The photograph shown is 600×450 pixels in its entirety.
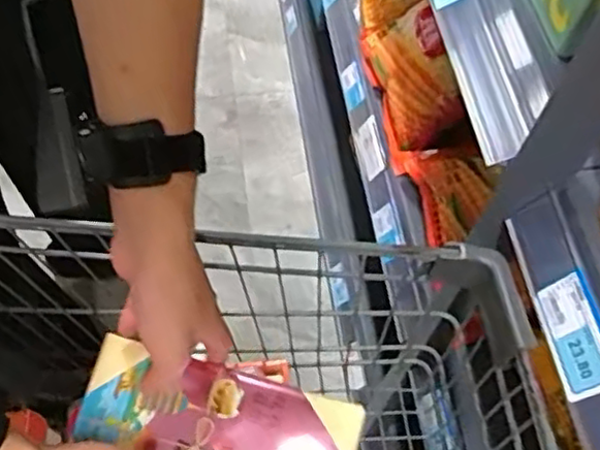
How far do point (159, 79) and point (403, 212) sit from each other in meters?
0.622

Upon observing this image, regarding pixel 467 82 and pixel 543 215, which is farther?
pixel 467 82

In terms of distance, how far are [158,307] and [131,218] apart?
0.182ft

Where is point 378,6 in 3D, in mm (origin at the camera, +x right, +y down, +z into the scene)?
(108, -325, 1084)

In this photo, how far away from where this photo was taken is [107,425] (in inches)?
19.07

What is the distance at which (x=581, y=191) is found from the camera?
543 mm

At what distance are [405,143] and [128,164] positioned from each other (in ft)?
2.083

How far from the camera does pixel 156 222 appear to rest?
37.9 cm

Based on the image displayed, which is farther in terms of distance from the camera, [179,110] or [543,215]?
[543,215]

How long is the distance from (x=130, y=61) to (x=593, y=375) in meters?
0.357

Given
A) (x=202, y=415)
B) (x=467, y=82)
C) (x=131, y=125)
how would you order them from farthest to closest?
(x=467, y=82), (x=202, y=415), (x=131, y=125)

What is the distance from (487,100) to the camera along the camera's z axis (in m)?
0.595

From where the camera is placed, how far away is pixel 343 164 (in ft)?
4.617

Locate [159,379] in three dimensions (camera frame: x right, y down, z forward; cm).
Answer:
(-9.0, 9.8, 41.5)

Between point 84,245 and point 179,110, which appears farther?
point 84,245

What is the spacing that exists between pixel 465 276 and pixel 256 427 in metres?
0.223

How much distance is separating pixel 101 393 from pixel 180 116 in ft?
0.802

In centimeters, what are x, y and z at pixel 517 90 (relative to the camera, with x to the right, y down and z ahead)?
(16.6, -10.5, 58.9)

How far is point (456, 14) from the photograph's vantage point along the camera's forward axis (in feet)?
2.144

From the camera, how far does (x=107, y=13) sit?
1.124 ft

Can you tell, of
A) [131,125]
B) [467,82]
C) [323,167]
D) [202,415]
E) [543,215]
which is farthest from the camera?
[323,167]

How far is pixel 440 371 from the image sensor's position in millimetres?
687

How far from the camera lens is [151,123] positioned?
36.2 cm
